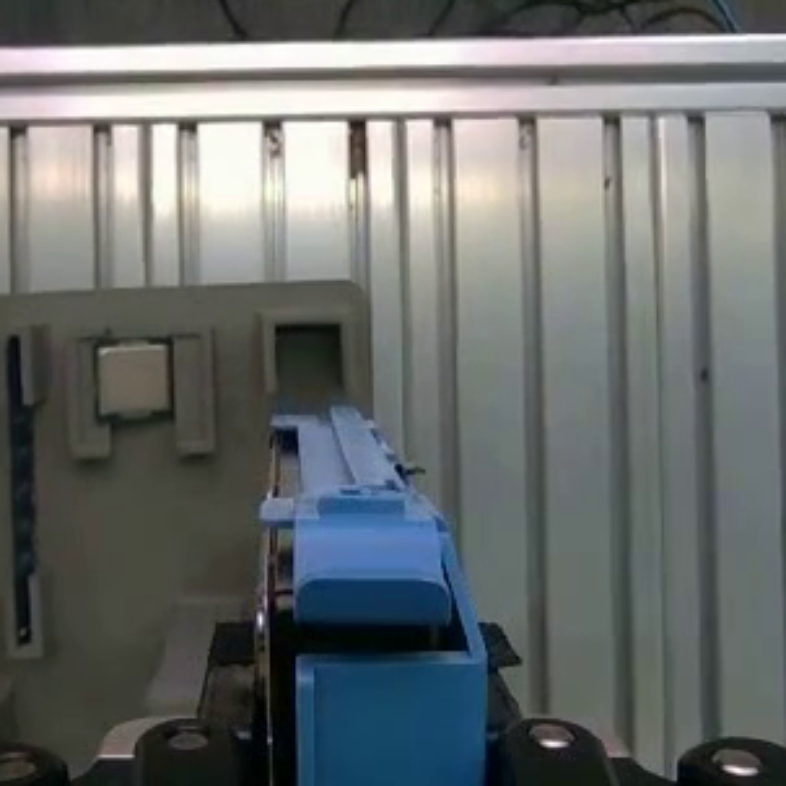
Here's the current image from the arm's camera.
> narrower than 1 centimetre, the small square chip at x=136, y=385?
No.
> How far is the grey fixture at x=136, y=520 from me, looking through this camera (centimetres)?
46.9
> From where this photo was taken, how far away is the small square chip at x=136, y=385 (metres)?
0.463
